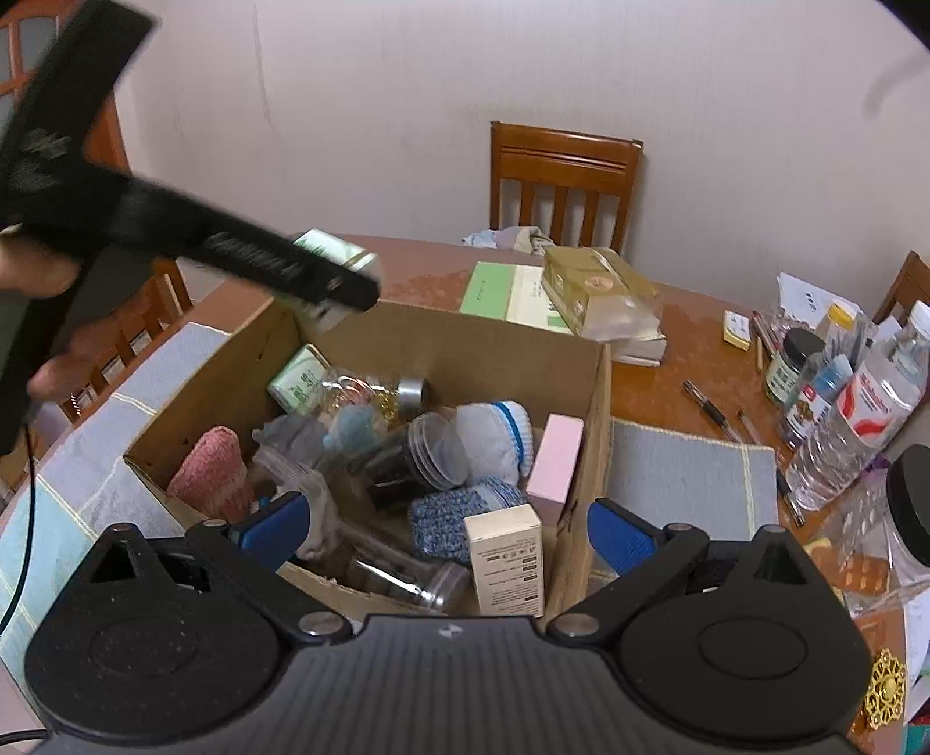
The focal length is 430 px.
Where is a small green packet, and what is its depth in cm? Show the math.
Position in the image: (300, 387)
Endpoints: (284, 365), (318, 396)
Apparent size = √((318 − 284)² + (396 − 365)²) = 46 px
Real size ≈ 4.3 cm
Depth = focal length × real size / apparent size = 430 × 4.3 / 46 = 40.2 cm
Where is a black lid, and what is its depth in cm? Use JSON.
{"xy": [416, 459], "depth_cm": 28.1}
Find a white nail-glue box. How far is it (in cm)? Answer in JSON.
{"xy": [504, 567], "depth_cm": 24.2}
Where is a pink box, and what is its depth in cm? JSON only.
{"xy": [555, 465], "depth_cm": 30.9}
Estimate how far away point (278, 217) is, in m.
1.391
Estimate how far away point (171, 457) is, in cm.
27.5
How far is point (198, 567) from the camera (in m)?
0.074
